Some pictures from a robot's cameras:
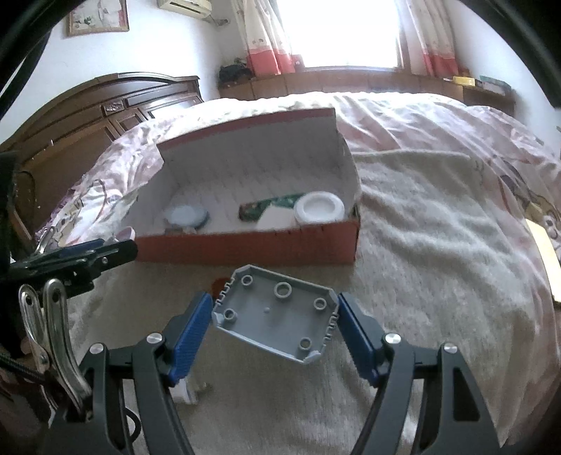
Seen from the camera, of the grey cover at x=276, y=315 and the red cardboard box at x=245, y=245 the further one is the red cardboard box.
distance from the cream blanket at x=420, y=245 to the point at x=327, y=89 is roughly 2.282 metres
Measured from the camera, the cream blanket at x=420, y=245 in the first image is 0.169 metres away.
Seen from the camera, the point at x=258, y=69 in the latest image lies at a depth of 1.862 metres.
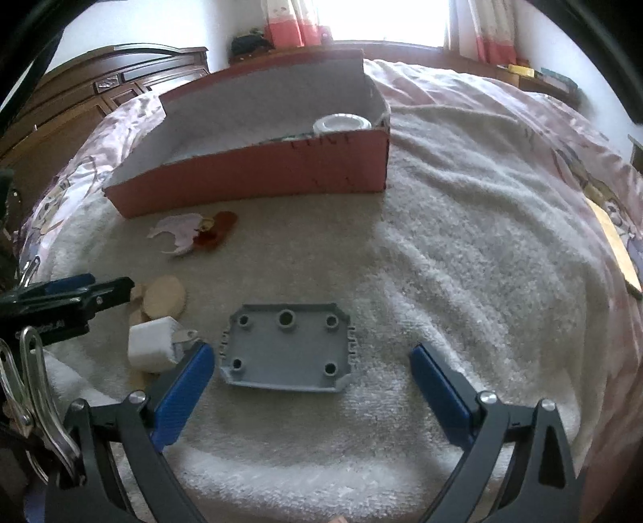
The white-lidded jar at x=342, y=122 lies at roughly 0.152 metres from the camera.
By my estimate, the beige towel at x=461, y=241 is 0.139 metres from the camera.
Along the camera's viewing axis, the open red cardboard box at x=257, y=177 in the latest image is 0.167 metres out.
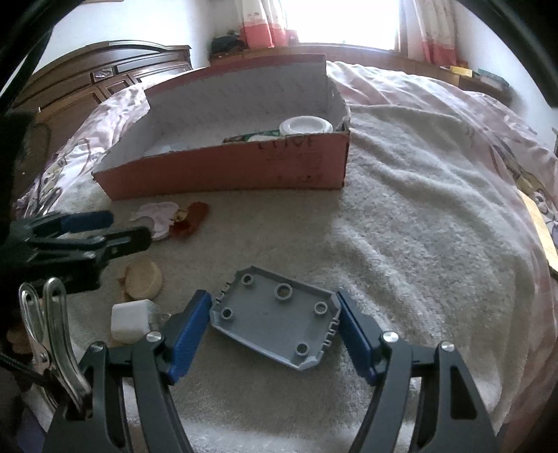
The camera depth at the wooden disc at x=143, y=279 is 0.132 metres.
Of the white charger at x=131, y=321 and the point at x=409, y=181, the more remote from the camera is the point at x=409, y=181.
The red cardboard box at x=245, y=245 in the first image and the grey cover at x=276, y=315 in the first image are 0.079 metres apart.
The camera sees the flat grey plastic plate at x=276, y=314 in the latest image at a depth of 0.111 metres.
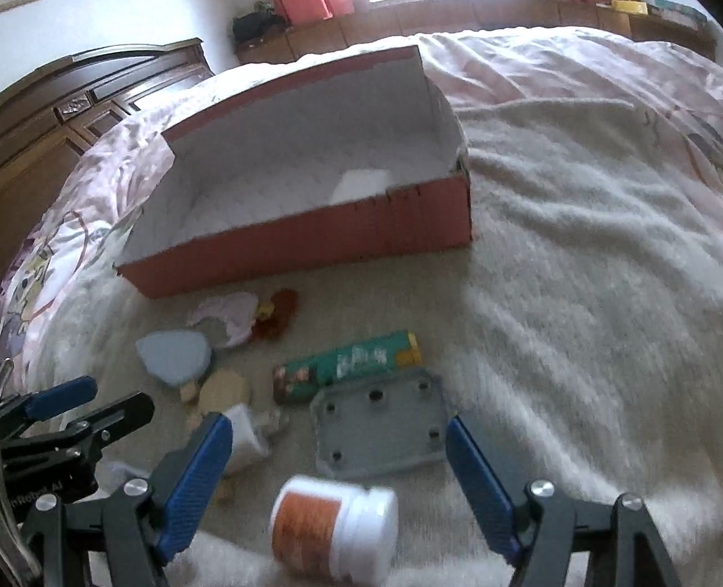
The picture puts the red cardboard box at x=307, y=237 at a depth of 0.201 metres.
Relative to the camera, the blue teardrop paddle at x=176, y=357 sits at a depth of 0.199 metres.
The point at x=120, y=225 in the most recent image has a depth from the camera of 0.408 metres.
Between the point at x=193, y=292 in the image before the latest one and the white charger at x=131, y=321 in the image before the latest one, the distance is 0.047 metres.
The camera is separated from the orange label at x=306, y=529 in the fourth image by 0.098 metres.
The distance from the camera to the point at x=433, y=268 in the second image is 0.132 metres.
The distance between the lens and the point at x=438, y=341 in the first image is 0.113 metres.
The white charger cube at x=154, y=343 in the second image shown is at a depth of 0.106 metres.
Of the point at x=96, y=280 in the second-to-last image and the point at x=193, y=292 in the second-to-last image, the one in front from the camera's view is the point at x=96, y=280 in the second-to-last image.
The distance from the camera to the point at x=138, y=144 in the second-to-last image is 0.254 metres.
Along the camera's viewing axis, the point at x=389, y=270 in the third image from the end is 0.136 metres out.
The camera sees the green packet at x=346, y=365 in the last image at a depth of 0.166 metres.
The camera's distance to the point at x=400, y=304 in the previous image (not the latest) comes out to 0.107 metres.
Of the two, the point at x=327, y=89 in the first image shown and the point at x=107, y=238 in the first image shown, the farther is the point at x=327, y=89 in the first image shown.
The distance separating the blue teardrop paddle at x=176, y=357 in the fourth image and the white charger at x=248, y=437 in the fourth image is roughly 0.094 metres.
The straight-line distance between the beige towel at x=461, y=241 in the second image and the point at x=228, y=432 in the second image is 0.176 metres.
